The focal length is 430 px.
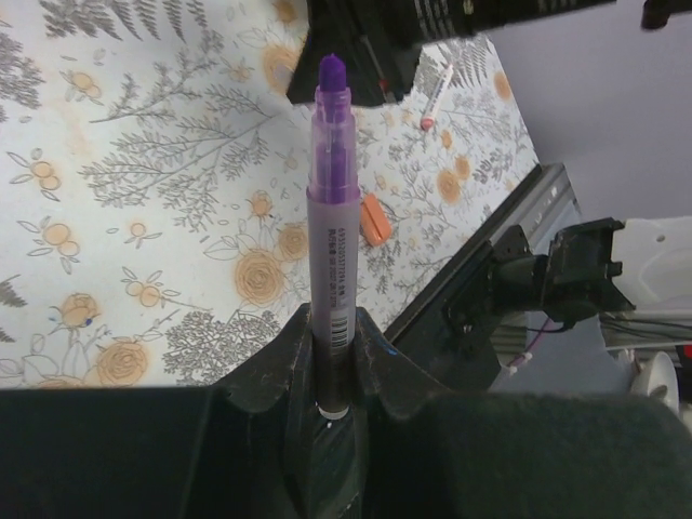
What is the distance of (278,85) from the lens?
0.34 metres

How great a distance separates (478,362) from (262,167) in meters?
0.32

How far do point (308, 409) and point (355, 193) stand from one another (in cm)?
5.3

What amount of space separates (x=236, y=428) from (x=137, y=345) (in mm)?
240

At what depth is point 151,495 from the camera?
0.095ft

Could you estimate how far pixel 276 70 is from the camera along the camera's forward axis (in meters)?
0.34

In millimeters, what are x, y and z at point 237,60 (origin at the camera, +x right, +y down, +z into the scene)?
(-76, -155, 320)

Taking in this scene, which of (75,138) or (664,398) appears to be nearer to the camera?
(75,138)

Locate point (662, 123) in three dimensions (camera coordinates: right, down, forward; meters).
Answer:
(0.428, -0.184, 0.553)

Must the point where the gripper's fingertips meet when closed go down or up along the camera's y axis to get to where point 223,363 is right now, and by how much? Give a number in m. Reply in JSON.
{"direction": "down", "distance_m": 0.050}

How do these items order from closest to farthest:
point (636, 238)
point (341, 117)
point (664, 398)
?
point (341, 117) → point (636, 238) → point (664, 398)

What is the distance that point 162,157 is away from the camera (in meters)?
0.28

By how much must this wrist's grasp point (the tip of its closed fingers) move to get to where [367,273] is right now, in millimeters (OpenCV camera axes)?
(28, -9, 228)

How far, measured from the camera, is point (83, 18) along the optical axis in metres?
0.26

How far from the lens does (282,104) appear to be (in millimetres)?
342

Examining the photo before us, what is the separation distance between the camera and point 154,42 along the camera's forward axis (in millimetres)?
281

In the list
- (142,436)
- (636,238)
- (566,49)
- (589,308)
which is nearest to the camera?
(142,436)

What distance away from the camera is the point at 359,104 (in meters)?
0.28

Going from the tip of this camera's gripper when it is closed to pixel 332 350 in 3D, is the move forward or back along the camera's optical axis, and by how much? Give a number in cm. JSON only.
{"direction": "back", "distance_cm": 3.9}

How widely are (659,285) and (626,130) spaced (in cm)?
33.4

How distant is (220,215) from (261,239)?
3.5 centimetres

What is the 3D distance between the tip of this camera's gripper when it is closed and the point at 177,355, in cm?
16.0

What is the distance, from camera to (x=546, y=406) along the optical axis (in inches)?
1.29

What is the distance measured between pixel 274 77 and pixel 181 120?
0.09m

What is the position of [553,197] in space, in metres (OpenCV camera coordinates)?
(0.326, -0.100, 0.638)

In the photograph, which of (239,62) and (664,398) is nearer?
(239,62)
